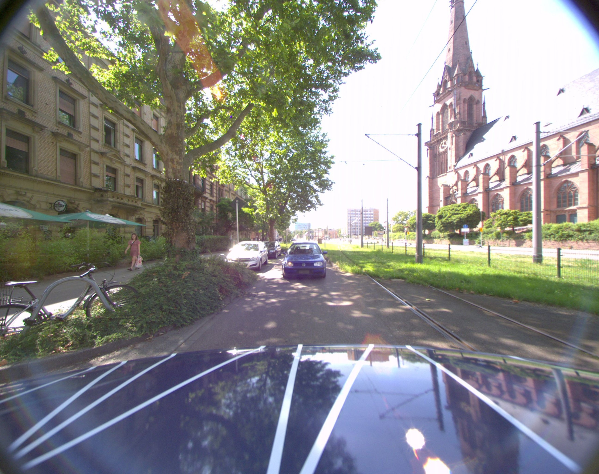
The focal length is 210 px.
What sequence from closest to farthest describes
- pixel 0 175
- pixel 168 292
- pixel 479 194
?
pixel 168 292 < pixel 0 175 < pixel 479 194

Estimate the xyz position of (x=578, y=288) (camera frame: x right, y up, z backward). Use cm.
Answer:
(800, -143, -606)

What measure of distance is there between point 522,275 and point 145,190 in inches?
1091

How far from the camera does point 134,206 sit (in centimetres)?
1789

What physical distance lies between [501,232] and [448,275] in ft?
112

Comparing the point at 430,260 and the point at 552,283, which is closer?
the point at 552,283

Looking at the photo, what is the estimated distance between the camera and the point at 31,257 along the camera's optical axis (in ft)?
24.3

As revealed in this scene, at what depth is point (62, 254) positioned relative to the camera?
7717mm

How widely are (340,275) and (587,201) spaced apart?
48.2 metres

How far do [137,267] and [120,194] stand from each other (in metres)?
10.0

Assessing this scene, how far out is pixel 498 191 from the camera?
147ft

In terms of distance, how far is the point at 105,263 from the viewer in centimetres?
984

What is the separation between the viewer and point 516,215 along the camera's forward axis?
29803mm

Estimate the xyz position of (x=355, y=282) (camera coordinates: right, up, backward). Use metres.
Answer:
(2.08, -1.62, -7.94)

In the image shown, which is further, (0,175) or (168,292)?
(0,175)

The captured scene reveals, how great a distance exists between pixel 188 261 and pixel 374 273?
7245mm

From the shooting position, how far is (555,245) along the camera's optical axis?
990 inches

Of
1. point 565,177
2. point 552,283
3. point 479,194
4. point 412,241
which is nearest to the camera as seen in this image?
point 552,283

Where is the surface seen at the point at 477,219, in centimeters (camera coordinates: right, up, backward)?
(3119, 355, -3719)

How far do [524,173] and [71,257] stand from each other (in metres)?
66.7

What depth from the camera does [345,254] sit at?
19742mm

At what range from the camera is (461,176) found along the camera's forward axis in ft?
187

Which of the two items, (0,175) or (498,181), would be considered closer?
(0,175)
